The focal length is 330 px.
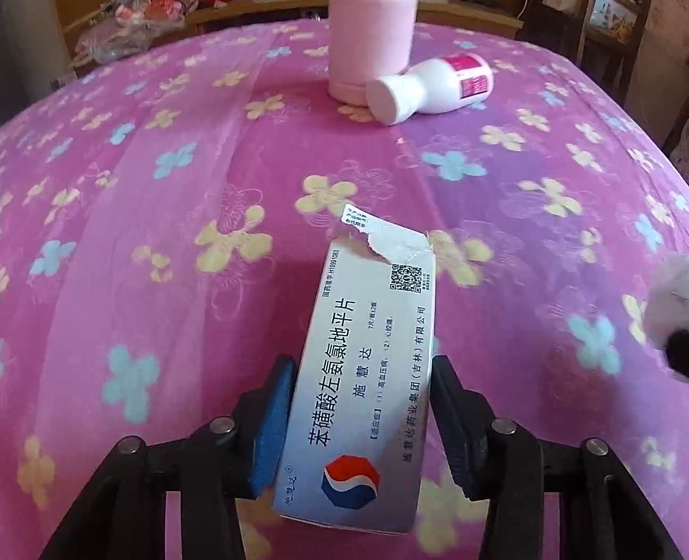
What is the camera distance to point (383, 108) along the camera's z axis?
221mm

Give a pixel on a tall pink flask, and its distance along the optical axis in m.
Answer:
(372, 27), 0.189 m

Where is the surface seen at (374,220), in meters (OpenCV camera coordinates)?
(0.013, -0.026, 0.141)

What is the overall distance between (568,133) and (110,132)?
1.573ft

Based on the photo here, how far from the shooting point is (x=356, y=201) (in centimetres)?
18.8

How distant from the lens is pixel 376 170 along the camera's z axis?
203 millimetres

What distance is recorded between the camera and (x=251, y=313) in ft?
0.488

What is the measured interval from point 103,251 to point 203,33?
1.223m

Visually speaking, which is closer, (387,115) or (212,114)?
(387,115)

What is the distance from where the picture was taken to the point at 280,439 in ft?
0.296

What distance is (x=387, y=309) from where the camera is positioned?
0.398ft

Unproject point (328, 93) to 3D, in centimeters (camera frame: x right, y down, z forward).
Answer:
(-1.6, -16.9, 26.4)

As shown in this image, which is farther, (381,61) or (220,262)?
(381,61)

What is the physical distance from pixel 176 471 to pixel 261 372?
0.070 metres

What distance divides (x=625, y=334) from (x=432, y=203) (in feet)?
0.474

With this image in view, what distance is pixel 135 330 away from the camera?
0.468 ft

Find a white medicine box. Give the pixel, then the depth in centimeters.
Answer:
[361, 322], 11.9 centimeters

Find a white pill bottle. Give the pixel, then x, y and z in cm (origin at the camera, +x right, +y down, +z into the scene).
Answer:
(435, 87), at (6.8, -14.9, 21.5)

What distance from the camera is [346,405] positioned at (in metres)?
0.102

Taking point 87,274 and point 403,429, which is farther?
point 87,274
